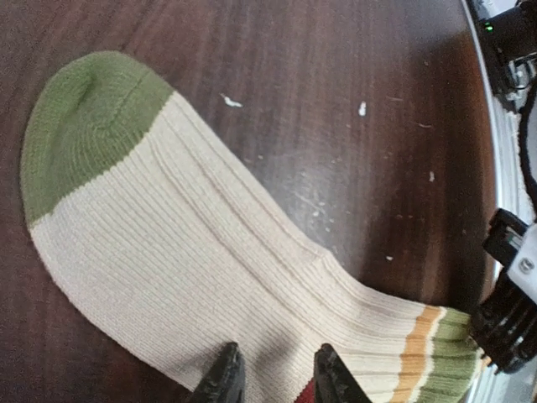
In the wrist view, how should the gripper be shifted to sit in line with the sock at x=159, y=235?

Roughly 38mm left and 45mm up.

